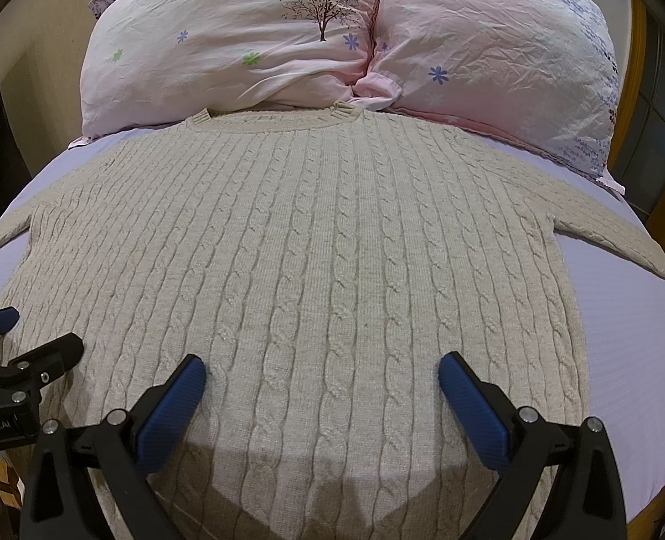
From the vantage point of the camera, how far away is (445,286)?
5.66 inches

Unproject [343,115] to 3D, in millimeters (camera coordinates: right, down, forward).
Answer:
(14, -178, 288)

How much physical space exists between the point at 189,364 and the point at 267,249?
79 millimetres

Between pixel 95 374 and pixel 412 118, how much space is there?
36.9 centimetres

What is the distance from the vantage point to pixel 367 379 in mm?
113

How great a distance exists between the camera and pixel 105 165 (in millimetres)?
238

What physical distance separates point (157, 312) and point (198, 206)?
8.8 cm

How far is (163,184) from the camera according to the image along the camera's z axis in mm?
203

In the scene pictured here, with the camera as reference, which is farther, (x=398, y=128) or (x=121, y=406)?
(x=398, y=128)

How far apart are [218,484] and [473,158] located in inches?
12.10

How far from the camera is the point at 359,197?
18.8 centimetres

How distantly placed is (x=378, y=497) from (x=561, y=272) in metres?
0.181

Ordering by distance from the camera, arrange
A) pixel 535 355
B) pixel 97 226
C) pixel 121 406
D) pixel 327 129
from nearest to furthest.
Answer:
pixel 121 406 < pixel 535 355 < pixel 97 226 < pixel 327 129

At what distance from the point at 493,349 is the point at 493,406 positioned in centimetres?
5.6

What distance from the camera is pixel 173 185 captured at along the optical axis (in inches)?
7.91

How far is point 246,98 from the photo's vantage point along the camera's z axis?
0.995 ft

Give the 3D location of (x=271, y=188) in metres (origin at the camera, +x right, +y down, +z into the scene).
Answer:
(-0.043, -0.059, 0.194)

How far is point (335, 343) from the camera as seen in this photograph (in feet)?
0.405

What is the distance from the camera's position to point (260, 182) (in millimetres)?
200

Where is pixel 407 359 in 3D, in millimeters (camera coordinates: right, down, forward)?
(34, 40, 119)

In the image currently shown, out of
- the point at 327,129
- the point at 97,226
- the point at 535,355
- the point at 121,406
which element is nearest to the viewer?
the point at 121,406

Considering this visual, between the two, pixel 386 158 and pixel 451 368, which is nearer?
pixel 451 368

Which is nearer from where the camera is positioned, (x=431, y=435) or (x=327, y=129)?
(x=431, y=435)
